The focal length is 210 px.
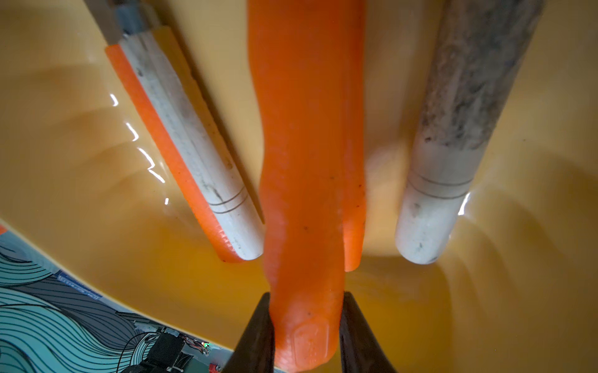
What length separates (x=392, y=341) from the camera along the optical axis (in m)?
0.129

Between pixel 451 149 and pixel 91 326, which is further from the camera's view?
pixel 91 326

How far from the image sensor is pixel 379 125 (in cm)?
9.2

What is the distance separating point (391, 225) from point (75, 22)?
0.188 meters

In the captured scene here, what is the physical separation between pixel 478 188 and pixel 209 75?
0.135m

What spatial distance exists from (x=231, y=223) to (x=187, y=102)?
0.213 feet

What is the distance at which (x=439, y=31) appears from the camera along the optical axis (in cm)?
6.3

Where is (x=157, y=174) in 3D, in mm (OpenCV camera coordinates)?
(-108, -7, 154)

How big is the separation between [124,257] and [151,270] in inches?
0.76

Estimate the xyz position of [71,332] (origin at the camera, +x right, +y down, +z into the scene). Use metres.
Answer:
(-0.659, 0.392, 0.593)

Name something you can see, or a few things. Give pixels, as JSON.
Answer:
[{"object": "small sickle", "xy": [307, 161]}]

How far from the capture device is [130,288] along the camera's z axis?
0.144m

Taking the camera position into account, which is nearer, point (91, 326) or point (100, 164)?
point (100, 164)

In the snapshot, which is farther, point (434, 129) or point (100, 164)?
point (100, 164)

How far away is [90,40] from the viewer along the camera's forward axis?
0.338 ft

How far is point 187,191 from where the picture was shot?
0.428 ft

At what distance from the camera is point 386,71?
79mm

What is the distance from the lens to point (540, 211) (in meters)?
0.079
